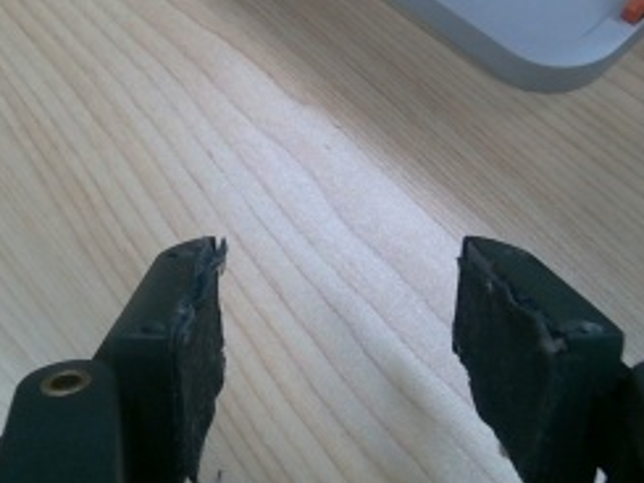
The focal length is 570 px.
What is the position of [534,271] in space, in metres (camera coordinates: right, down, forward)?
(0.032, 0.005, 0.089)

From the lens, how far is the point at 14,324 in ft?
0.536

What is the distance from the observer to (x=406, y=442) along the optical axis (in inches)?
5.67

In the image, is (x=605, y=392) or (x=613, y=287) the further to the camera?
(x=613, y=287)

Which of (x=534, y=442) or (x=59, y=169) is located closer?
(x=534, y=442)

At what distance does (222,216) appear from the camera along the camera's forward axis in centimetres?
17.1

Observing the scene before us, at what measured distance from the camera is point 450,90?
18.1cm

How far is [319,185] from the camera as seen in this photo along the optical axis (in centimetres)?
17.3

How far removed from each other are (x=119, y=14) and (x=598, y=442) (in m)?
0.201

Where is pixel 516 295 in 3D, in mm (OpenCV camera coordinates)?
(28, 8, 83)

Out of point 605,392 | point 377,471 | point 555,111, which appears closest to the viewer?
point 605,392

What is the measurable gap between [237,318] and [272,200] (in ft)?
0.122

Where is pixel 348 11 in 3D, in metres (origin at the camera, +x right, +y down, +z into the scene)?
(0.009, -0.078, 0.196)

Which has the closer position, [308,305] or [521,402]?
[521,402]

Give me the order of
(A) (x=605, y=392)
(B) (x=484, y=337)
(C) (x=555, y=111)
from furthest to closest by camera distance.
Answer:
(C) (x=555, y=111), (B) (x=484, y=337), (A) (x=605, y=392)

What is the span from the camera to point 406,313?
0.156 m

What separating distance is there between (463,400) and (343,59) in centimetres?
11.3

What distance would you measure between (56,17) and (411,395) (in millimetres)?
181

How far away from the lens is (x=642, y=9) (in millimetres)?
167

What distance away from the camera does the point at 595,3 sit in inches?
6.95

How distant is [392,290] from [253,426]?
0.052 meters

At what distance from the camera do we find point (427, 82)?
18.3cm

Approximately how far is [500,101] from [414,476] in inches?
4.43
